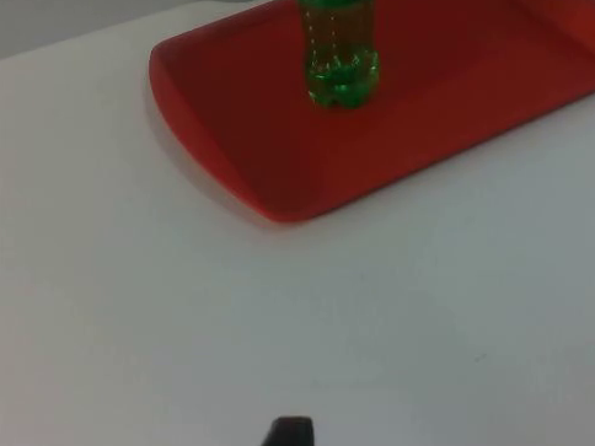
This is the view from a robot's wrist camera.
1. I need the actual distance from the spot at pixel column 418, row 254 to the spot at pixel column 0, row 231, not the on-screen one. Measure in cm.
Just about 30.3 cm.
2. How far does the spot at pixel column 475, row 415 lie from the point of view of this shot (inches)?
About 16.8 in.
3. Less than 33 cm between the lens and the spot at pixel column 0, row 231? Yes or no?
No
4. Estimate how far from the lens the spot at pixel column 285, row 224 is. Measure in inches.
I'd estimate 21.4 in.
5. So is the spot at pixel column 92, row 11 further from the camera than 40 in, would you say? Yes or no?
No
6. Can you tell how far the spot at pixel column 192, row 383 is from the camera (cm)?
Its depth is about 46.0 cm.
